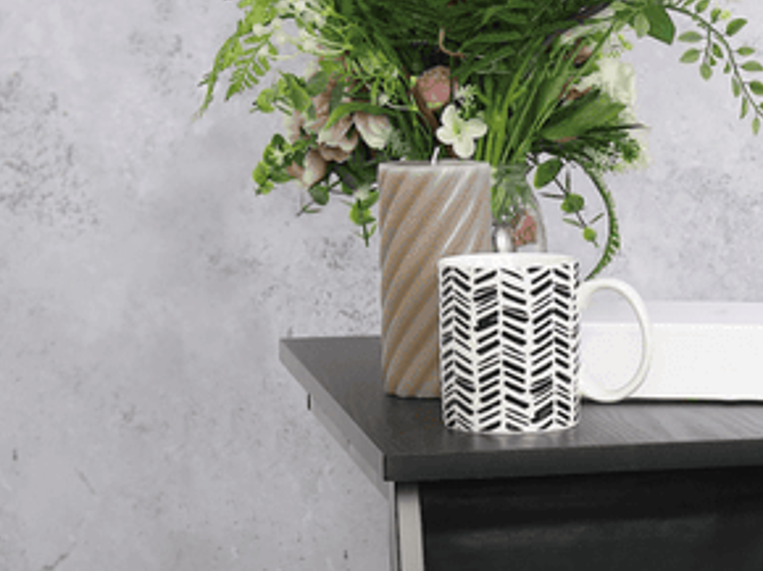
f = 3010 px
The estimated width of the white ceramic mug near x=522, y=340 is 11 centimeters.
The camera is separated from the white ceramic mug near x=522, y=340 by 165 centimeters.
